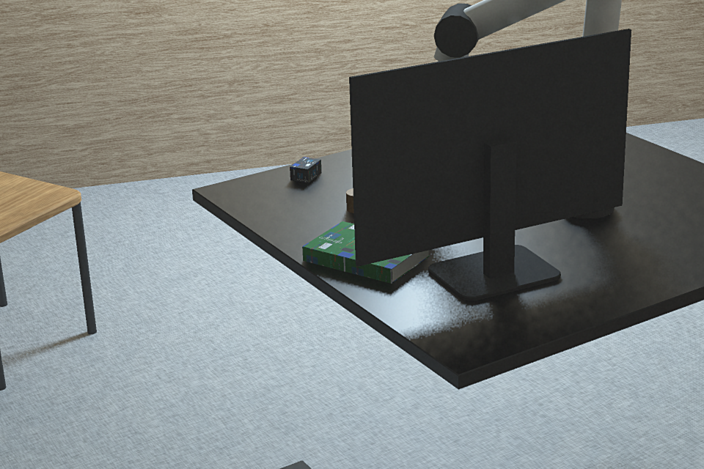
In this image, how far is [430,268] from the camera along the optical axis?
2656mm

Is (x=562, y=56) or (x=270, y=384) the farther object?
(x=270, y=384)

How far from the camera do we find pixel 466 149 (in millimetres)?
2508

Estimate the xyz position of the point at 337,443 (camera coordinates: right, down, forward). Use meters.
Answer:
(-0.037, 0.546, 3.542)

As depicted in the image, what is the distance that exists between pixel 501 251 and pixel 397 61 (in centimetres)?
282.0

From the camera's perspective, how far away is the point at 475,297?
8.336 ft

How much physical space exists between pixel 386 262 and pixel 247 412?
119.5 centimetres

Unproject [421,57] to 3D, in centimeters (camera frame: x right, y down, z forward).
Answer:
(27.2, -69.6, 533.8)

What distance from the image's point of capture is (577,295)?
2552mm

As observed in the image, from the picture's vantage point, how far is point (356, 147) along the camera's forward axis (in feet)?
7.894

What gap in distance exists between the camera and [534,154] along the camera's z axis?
8.460 ft

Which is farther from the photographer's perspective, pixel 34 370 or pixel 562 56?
pixel 34 370

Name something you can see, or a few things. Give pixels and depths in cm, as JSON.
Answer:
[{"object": "monitor", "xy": [488, 155], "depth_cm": 251.3}]

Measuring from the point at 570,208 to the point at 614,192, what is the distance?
103 mm

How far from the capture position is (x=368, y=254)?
2500 mm

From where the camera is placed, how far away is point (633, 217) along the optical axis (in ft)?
9.432

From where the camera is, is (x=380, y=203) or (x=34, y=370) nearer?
(x=380, y=203)

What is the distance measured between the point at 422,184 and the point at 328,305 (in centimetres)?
181.0
